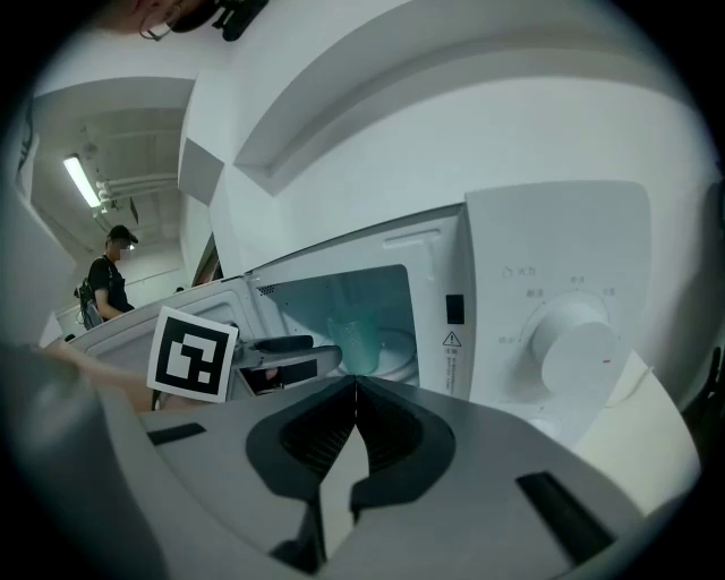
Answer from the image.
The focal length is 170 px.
Prompt: Give me the direct distance from the cup located at (360, 344) to the point at (349, 196). A rough figure will do.
Response: 16 in

Prompt: Which is further off, the point at (399, 204) or the cup located at (360, 344)?
Response: the point at (399, 204)

Prompt: Tell me the distance between the camera and the point at (242, 225). A rough figure will do.
Response: 21 in

Prompt: If I'm looking through this camera, how far away is the point at (304, 172)? A rough figure will do.
Response: 20 in

Prompt: Compute the norm of the vector from the point at (399, 204) to the point at (314, 239). A rough figure will do.
Response: 12 in

Prompt: closer to camera: the point at (343, 170) or the point at (314, 239)?
Response: the point at (343, 170)

Prompt: Given the point at (476, 246) and the point at (349, 196), return the one farther from the camera.
Response: the point at (349, 196)

